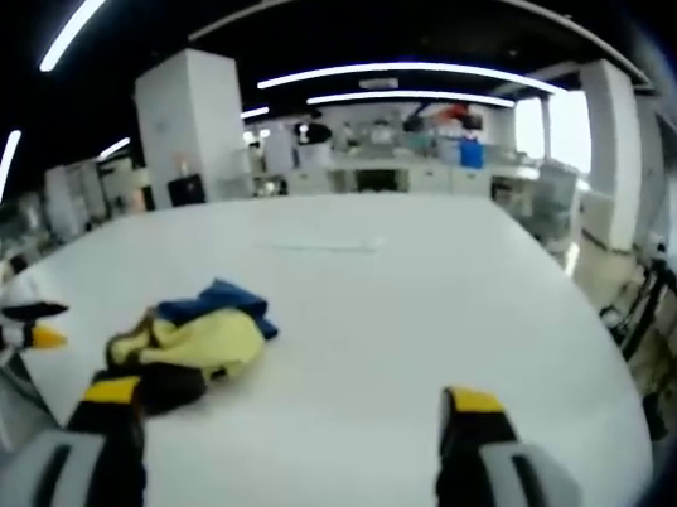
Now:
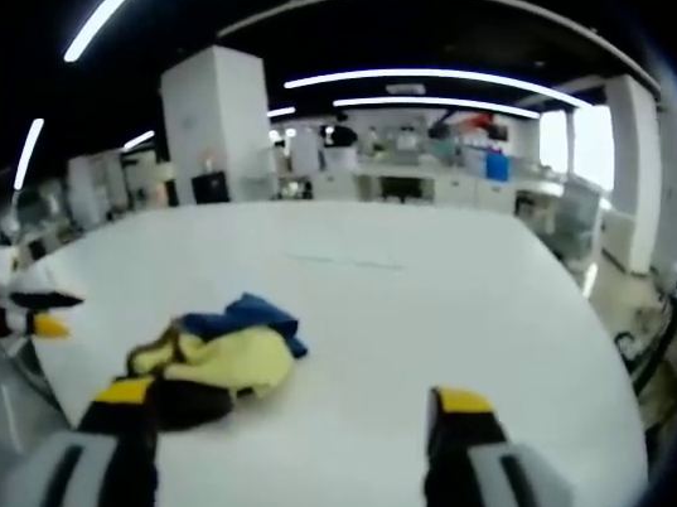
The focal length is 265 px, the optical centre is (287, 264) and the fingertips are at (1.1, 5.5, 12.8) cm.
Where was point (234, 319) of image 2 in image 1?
[205, 303]
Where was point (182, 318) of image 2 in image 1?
[156, 307]
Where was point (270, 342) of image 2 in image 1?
[239, 323]
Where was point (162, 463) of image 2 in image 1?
[150, 462]
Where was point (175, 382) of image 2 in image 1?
[151, 366]
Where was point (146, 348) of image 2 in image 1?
[124, 336]
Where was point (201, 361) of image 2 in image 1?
[173, 344]
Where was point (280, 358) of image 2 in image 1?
[250, 338]
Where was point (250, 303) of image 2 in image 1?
[221, 288]
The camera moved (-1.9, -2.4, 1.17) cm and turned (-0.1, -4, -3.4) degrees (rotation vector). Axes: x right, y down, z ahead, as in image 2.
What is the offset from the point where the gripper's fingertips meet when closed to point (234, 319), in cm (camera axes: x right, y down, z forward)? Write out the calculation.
In image 1: (205, 303)
Lens distortion: small
Corrected for the turn = (205, 303) rotated by (0.1, 4, 3.4) degrees = (223, 297)
Parallax in y = 297 - 319 = -22 px
Pixels from centre = 297 - 264 = 33 px
Depth = (focal length * move down - pixels from centre * move ahead) / parallax = (265 * (-2.4) - 33 * 1.17) / (-22) = (-636 - 38.61) / (-22) = -674.61 / (-22) = 30.7 cm
Right of the camera ~ -6.3 cm
Down from the camera ~ 6.5 cm
Offset = (right, down, depth) - fingertips = (-6.3, 6.5, 30.7) - (1.1, 5.5, 12.8) = (-7.4, 1.0, 17.9) cm
Between the fingers? no
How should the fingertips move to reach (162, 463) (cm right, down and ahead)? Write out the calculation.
In image 1: (150, 462)
Lens distortion: too large to triangulate
Estimated depth ~ 19.3 cm
Right of the camera ~ -13.0 cm
Down from the camera ~ 20.5 cm
Offset = (right, down, depth) - fingertips = (-13.0, 20.5, 19.3) - (1.1, 5.5, 12.8) = (-14.1, 15.0, 6.5) cm
Between the fingers? no
